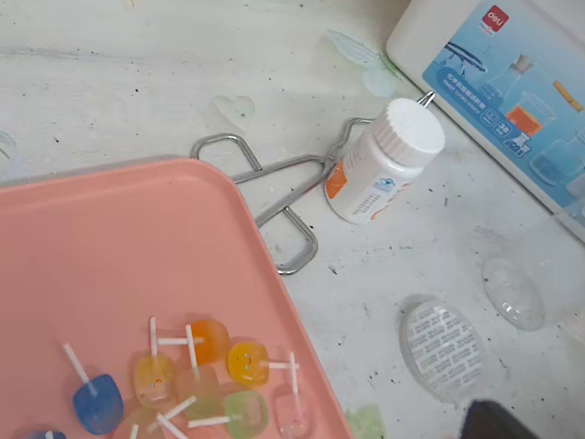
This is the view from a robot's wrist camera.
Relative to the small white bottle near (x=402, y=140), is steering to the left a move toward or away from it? away from
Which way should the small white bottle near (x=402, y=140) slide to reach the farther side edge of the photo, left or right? left
